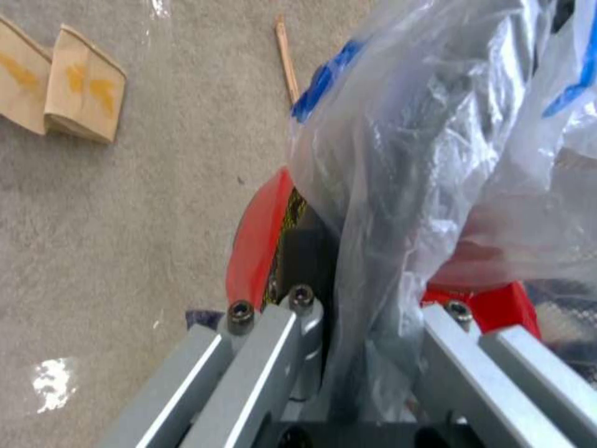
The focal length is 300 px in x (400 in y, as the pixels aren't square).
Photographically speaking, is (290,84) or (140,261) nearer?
(140,261)

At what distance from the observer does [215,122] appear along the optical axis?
500 millimetres

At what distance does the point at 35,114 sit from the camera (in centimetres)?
36.1

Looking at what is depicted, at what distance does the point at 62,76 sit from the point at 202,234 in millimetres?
227

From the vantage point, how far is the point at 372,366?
0.086m

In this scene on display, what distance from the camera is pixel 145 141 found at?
1.474 ft

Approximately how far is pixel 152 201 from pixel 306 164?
39.3 centimetres

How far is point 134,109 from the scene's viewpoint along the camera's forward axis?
1.456 ft

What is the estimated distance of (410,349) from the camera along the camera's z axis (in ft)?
0.273

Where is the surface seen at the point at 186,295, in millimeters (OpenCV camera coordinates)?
(-168, 81, 458)

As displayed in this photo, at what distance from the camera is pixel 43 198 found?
15.34 inches

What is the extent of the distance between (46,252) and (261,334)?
0.439 metres

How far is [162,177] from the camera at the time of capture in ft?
1.502

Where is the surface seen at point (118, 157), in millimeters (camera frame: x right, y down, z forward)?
(-257, -71, 432)

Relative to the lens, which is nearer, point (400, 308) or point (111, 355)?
point (400, 308)

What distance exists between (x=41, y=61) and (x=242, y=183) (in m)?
0.283

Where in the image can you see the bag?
(403,155)

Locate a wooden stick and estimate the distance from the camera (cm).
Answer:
(286, 56), 56.3 cm

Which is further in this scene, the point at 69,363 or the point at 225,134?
the point at 225,134
